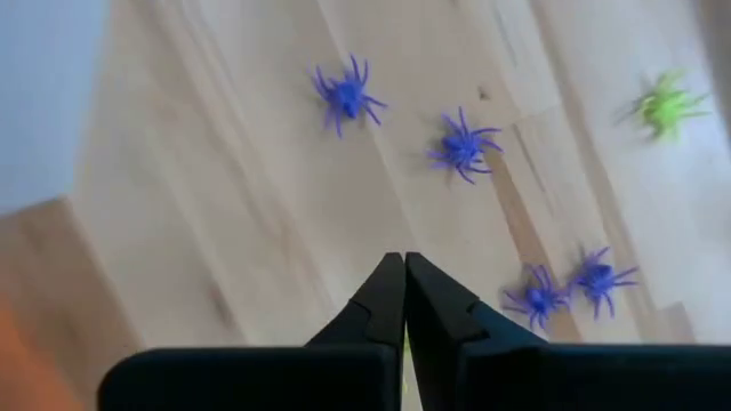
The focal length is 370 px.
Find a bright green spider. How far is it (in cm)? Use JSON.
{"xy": [668, 104], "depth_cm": 17.5}
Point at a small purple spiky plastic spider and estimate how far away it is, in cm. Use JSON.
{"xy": [541, 301], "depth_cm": 18.0}
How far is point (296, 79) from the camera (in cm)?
16.0
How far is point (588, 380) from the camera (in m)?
0.035
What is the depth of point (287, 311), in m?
0.171
